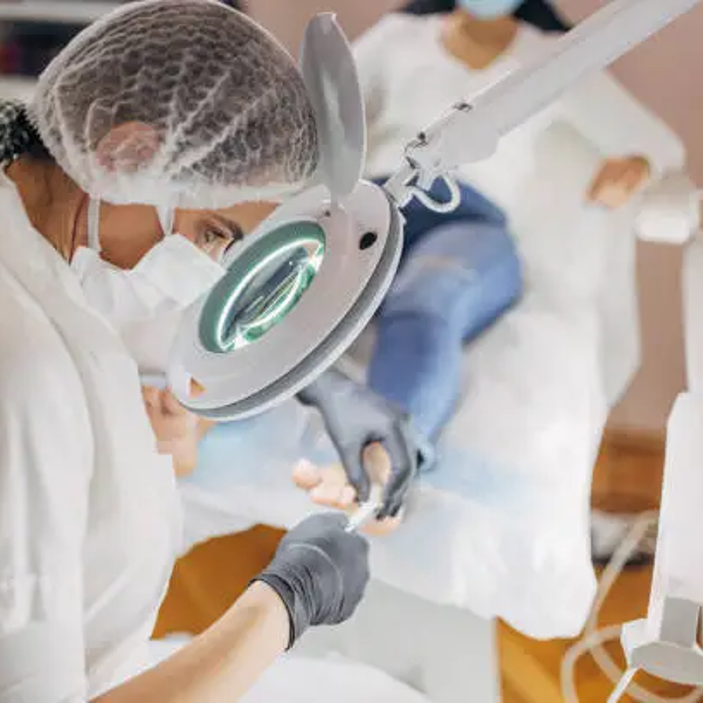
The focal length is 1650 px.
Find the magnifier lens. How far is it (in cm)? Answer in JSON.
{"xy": [262, 286], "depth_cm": 125.6}
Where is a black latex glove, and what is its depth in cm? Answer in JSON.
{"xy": [364, 429], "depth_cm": 164.6}
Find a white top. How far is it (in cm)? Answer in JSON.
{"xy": [447, 80], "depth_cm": 213.8}
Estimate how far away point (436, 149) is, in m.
1.198
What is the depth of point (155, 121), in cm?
119.5
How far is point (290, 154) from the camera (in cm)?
120.3
